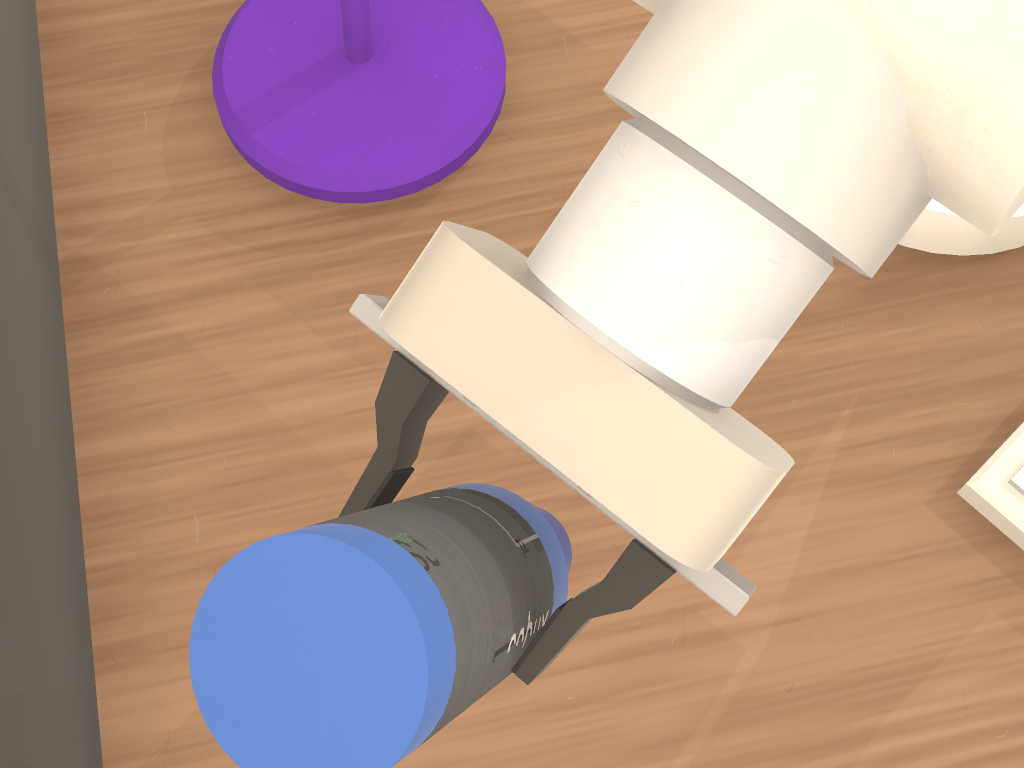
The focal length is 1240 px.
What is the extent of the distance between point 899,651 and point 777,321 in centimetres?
18.9

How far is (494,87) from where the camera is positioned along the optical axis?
1.600 ft

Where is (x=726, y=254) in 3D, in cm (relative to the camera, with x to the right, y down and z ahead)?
(4.5, -2.7, 26.1)

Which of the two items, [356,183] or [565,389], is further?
[356,183]

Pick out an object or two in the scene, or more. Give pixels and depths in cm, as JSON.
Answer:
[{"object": "bottle", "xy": [373, 626], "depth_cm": 23.8}]

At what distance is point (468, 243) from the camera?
0.28 m

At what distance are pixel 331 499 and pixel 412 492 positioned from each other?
1.12 inches

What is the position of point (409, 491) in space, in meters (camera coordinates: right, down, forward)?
(-0.036, 0.038, 0.438)

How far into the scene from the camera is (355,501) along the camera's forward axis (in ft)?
1.02

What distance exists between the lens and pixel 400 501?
297 millimetres

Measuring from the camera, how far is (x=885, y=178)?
0.26 meters

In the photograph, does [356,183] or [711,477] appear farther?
[356,183]

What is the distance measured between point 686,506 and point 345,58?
291mm

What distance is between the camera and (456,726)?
15.98 inches

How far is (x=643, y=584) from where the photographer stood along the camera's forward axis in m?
0.29

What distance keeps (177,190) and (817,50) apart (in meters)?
0.31

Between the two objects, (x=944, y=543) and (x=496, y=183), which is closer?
(x=944, y=543)

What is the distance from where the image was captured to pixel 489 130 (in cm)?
48.9
